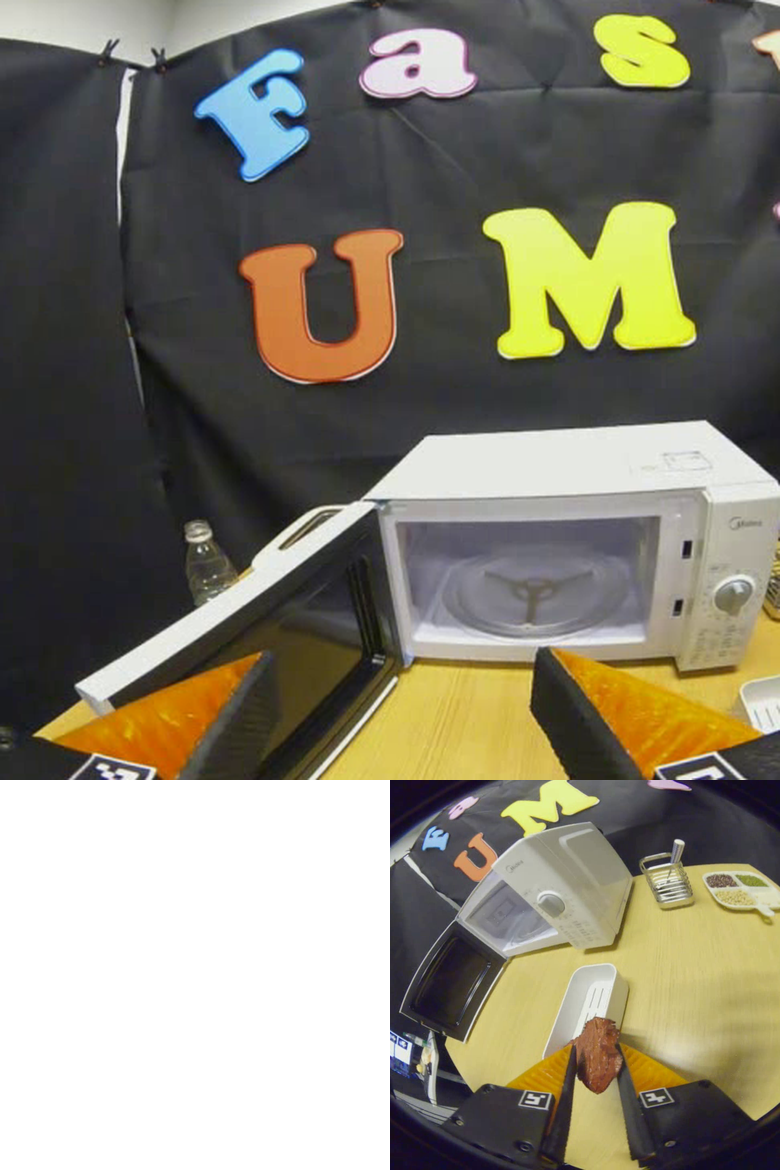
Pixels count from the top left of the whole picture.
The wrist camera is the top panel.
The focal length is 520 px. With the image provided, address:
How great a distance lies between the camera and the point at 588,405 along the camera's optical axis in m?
0.81

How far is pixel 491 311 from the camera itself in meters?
0.83

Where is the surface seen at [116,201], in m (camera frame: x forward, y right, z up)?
(0.869, -0.552, 0.442)

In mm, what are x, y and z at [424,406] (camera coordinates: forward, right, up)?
(868, 58, -32)

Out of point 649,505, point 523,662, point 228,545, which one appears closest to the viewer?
point 649,505

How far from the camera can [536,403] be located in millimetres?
830

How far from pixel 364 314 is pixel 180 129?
0.64m

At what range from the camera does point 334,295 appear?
2.885ft

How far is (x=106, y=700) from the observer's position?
18.9cm

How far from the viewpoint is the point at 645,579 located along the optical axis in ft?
1.46

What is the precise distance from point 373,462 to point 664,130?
2.871 feet

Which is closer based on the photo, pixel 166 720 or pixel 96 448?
pixel 166 720

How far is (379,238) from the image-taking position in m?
0.86

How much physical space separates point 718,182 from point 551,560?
77.8 centimetres

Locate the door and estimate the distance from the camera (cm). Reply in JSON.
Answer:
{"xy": [247, 620], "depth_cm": 29.8}

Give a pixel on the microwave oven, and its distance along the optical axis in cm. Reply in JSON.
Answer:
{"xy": [577, 540], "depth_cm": 61.5}

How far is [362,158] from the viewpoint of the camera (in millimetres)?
854

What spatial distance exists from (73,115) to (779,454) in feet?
5.05

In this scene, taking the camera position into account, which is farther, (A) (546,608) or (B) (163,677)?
(A) (546,608)

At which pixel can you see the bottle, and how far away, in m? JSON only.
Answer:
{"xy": [208, 560], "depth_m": 0.509}
